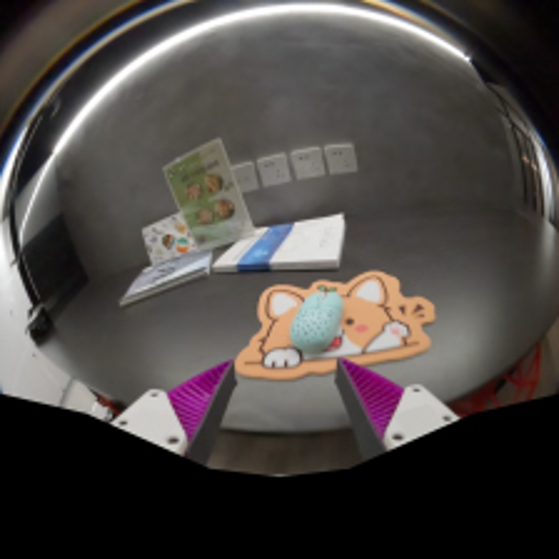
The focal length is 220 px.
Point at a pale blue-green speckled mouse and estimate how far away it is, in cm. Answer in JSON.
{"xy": [315, 320], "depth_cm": 26.5}
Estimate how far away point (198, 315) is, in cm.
39.4
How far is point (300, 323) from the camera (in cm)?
26.8
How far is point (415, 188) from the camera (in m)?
0.577
